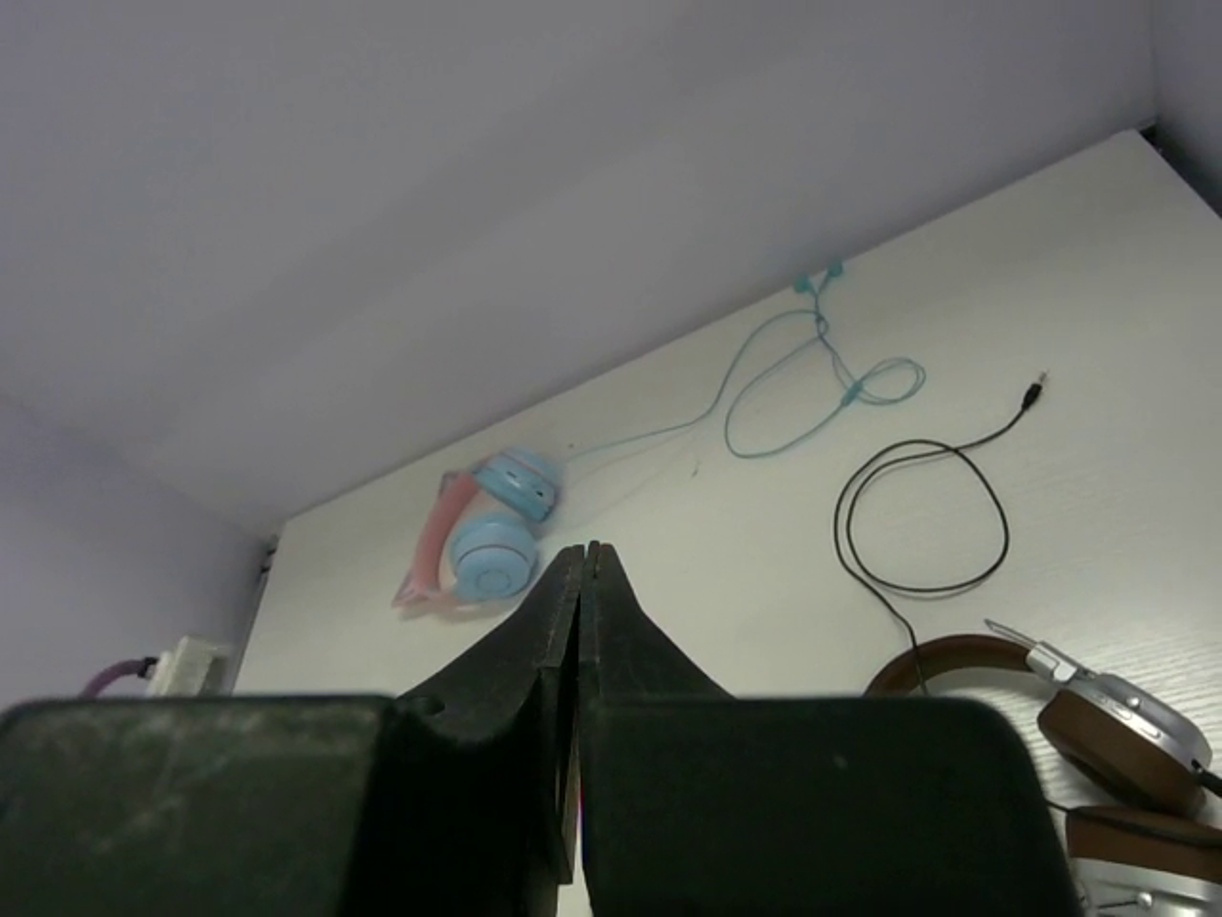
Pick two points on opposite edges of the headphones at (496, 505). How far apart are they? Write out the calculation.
True span ~ 15.5 cm
Endpoints: (458, 597), (520, 449)
Span in pixels = sqrt((520 - 458)**2 + (597 - 449)**2) = 160 px
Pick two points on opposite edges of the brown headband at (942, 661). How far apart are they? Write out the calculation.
True span ~ 8.5 cm
Endpoints: (879, 673), (1022, 646)
Span in pixels = sqrt((1022 - 879)**2 + (673 - 646)**2) = 146 px
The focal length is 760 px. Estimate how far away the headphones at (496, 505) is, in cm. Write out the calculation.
Depth = focal length * true span / span in pixels = 760 * 15.5 / 160 = 73.6 cm
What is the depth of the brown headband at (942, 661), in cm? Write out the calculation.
Depth = focal length * true span / span in pixels = 760 * 8.5 / 146 = 44.2 cm
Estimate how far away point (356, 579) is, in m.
0.903
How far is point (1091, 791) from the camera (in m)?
0.413
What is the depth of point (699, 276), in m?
0.774
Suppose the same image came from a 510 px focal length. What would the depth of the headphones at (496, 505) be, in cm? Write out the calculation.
Depth = focal length * true span / span in pixels = 510 * 15.5 / 160 = 49.4 cm
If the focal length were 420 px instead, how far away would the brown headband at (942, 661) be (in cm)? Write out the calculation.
Depth = focal length * true span / span in pixels = 420 * 8.5 / 146 = 24.5 cm
